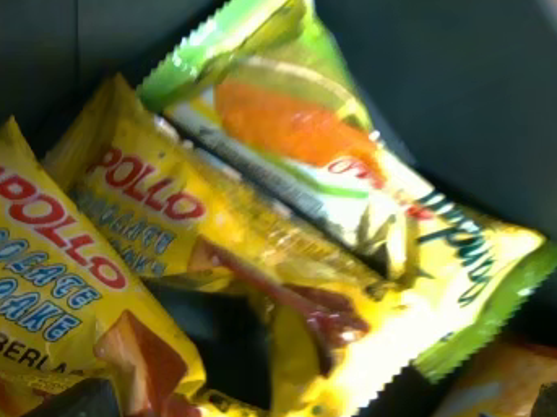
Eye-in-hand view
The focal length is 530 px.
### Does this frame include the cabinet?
no

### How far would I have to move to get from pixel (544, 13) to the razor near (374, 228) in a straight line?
This photo doesn't show any razor.

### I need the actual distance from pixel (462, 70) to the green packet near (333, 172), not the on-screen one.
4.7 centimeters

